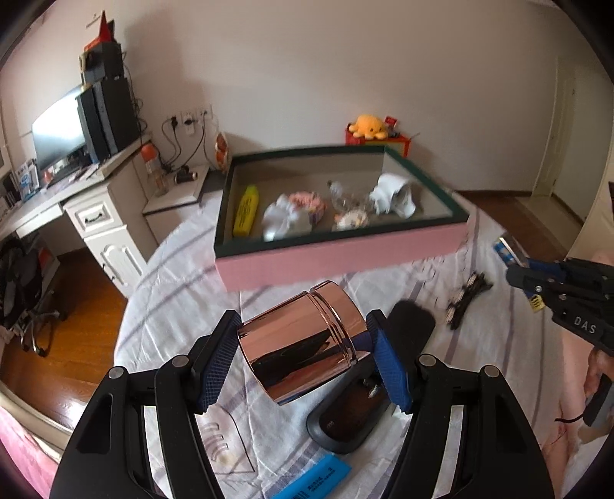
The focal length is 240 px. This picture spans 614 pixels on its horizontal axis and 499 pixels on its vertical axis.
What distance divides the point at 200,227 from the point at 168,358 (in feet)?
0.626

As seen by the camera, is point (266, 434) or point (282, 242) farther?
point (282, 242)

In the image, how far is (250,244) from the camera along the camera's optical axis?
19.9 cm

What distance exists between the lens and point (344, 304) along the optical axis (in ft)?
0.331

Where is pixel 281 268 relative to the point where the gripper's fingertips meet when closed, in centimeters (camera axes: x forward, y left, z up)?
(8.8, 1.8, 2.0)

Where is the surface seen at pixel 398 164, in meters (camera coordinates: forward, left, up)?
(0.356, -0.164, 0.149)

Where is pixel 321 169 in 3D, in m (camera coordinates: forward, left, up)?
(0.398, -0.035, 0.145)

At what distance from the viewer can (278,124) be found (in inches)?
44.89

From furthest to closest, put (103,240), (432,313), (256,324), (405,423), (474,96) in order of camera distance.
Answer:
(474,96) > (103,240) > (432,313) > (405,423) > (256,324)

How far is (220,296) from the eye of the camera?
8.80 inches

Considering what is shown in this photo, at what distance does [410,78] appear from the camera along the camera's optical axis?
1029 millimetres

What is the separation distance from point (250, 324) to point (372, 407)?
0.112 meters

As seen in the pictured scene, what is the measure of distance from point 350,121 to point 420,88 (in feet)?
1.797

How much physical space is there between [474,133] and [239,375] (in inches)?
82.12

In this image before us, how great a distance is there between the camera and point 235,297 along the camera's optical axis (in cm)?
22.3

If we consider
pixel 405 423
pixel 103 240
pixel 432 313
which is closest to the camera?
pixel 405 423

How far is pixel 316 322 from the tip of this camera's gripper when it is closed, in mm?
36

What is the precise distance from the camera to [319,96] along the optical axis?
3.509 feet

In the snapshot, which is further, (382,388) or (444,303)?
(444,303)

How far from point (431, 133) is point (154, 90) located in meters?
1.722

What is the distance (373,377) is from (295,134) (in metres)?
1.287

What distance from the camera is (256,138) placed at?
1.172 m

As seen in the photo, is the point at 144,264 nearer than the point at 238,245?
No

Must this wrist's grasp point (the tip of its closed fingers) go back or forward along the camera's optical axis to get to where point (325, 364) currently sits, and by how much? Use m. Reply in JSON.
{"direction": "back", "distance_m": 0.040}

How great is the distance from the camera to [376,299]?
8.50 inches

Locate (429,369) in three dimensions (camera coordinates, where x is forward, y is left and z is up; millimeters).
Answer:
(65, -44, -40)

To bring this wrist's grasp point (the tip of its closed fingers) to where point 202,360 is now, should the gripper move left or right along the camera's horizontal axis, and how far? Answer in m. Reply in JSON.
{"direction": "left", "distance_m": 0.035}
